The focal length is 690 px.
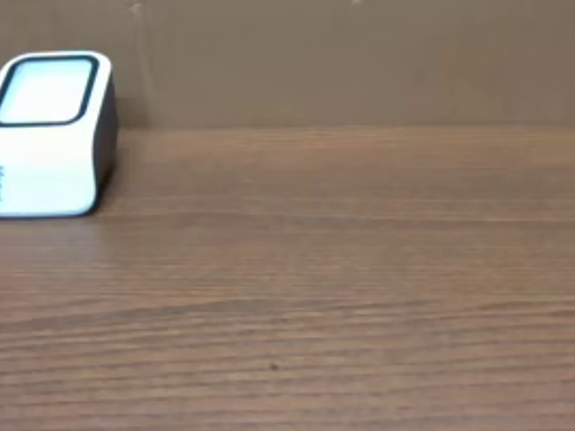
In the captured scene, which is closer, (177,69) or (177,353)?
(177,353)

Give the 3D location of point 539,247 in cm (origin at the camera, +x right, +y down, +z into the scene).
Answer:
(16.7, 2.0, 45.6)

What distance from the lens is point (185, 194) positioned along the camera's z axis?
0.534 metres

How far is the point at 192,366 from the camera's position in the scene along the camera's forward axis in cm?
37.2

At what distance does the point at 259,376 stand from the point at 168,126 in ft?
1.151

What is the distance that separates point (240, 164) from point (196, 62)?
116mm

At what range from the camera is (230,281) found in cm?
43.6

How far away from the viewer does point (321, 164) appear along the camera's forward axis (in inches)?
22.45

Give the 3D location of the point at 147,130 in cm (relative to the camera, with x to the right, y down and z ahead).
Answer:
(-13.1, -8.1, 64.6)

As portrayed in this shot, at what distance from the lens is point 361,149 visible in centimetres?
59.2

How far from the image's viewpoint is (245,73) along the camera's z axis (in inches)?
24.56

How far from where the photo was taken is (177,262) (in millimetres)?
457

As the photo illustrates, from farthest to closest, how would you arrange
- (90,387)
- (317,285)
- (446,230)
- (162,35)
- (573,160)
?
(162,35), (573,160), (446,230), (317,285), (90,387)

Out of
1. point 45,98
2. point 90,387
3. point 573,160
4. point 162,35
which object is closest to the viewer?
point 90,387

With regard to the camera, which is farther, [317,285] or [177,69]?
[177,69]

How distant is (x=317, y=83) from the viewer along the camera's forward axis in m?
0.624

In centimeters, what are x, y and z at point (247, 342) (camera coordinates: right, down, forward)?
(-2.2, 6.9, 38.7)

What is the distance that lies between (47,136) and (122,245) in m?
0.096

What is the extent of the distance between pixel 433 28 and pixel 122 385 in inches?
15.80

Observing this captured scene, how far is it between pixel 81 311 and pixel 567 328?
28.0 cm

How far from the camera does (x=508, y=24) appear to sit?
0.585 meters

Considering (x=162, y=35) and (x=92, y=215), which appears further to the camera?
(x=162, y=35)

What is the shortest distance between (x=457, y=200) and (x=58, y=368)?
0.299 meters
